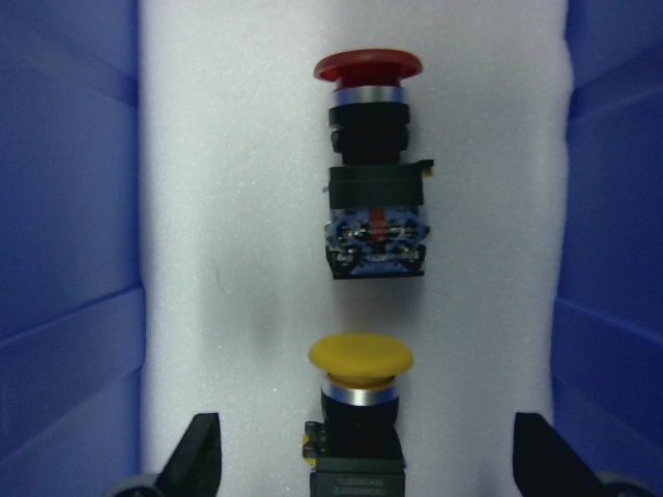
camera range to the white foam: 8 inches
